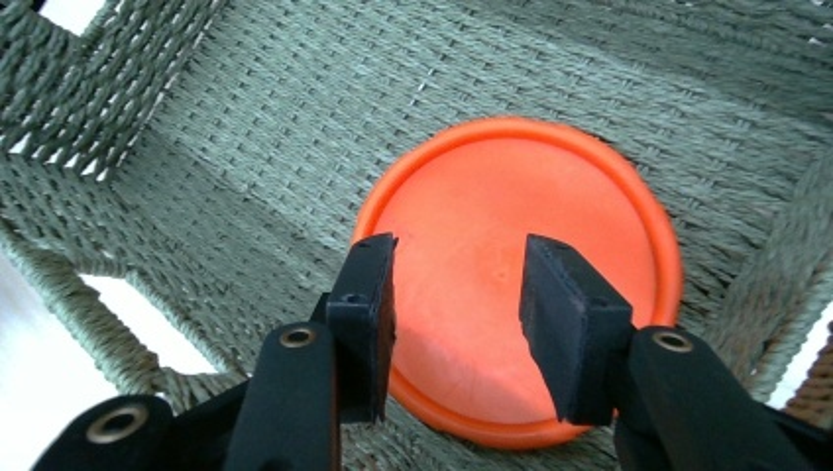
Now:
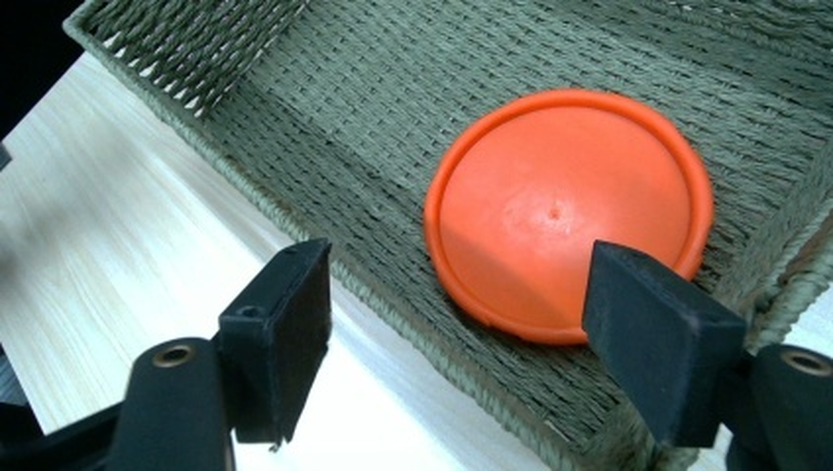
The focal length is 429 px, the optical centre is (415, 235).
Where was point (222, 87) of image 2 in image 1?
[124, 142]
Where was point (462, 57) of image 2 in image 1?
[382, 82]
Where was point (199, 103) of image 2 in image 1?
[99, 165]
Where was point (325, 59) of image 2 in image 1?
[232, 98]
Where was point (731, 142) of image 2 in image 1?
[699, 166]
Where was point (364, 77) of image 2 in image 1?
[277, 116]
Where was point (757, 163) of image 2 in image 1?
[730, 191]
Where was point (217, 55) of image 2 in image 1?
[106, 110]
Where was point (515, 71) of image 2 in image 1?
[443, 95]
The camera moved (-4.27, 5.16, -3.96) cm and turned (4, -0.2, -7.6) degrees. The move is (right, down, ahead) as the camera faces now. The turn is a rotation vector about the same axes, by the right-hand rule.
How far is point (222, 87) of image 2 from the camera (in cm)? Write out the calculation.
In image 1: (124, 142)
Lens distortion: small
Corrected for the turn = (124, 142) rotated by (-4, 0.2, 7.6) degrees = (143, 136)
Parallax in x = 143 - 222 = -79 px
Pixels from centre = 143 - 415 = -272 px
Depth = (focal length * move right - pixels from centre * move ahead) / parallax = (429 * (-4.27) - (-272) * (-3.96)) / (-79) = (-1831.83 - 1077.12) / (-79) = -2908.95 / (-79) = 36.8 cm
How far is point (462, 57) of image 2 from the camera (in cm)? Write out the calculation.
In image 1: (382, 82)
Lens distortion: small
Corrected for the turn = (382, 82) rotated by (-4, 0.2, 7.6) degrees = (402, 112)
Parallax in x = 402 - 462 = -60 px
Pixels from centre = 402 - 415 = -13 px
Depth = (focal length * move right - pixels from centre * move ahead) / parallax = (429 * (-4.27) - (-13) * (-3.96)) / (-60) = (-1831.83 - 51.48) / (-60) = -1883.31 / (-60) = 31.4 cm
